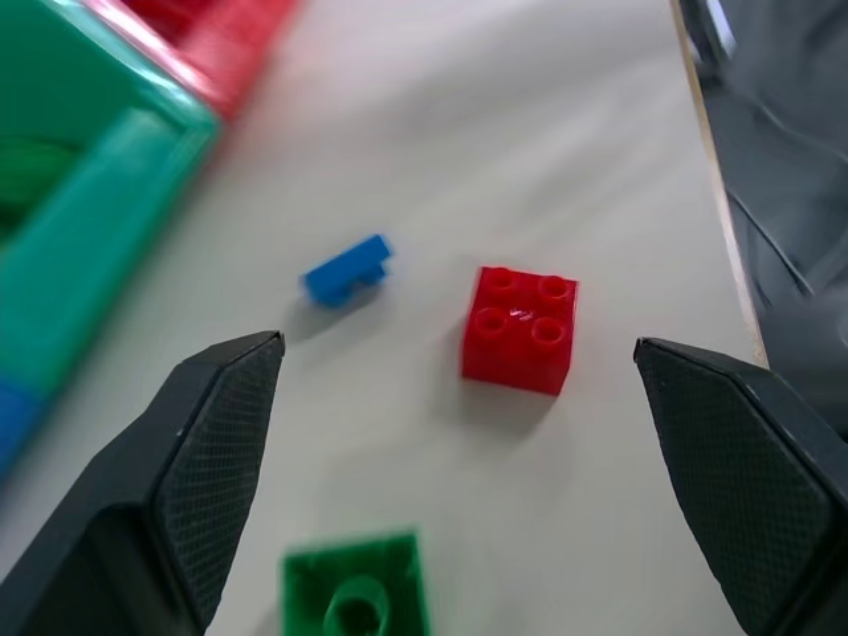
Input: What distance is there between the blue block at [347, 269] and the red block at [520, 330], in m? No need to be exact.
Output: 0.06 m.
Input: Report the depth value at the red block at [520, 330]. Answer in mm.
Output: 156 mm.
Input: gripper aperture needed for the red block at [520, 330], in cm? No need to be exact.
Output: 3 cm.
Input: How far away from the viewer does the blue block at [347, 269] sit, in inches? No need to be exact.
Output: 7 in.
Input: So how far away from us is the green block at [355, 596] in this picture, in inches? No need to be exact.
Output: 4 in.
